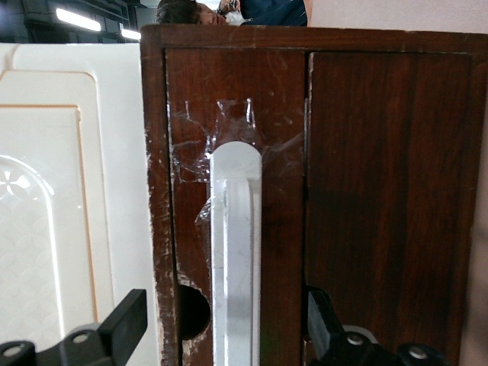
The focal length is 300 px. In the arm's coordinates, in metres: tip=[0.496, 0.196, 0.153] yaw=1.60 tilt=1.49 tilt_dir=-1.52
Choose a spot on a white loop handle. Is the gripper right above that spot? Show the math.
White loop handle: at (237, 260)
Where the gripper would land: (258, 280)
Offset right in the image ≈ 0.012 m, ignoring height (the point only appears left of the landing spot because of the viewpoint)
Offset up in the image ≈ 0.018 m
Image right, in the arm's axes = (cos(yaw), sin(yaw)) = (cos(1.60), sin(1.60)) = (-0.029, 1.000)
Image up, in the arm's axes = (-sin(yaw), cos(yaw)) = (-1.000, -0.029)
Move = offset right * image right + offset up * image up = 0.012 * (-0.029, 1.000) + 0.018 * (-1.000, -0.029) = (-0.018, 0.011) m
Goal = tip + move = (0.496, 0.196) + (-0.018, 0.011) = (0.478, 0.207) m
Length of the move = sqrt((-0.018)^2 + 0.011^2) = 0.021 m
Lined up (within 0.02 m)? 0.021 >= 0.02, so no
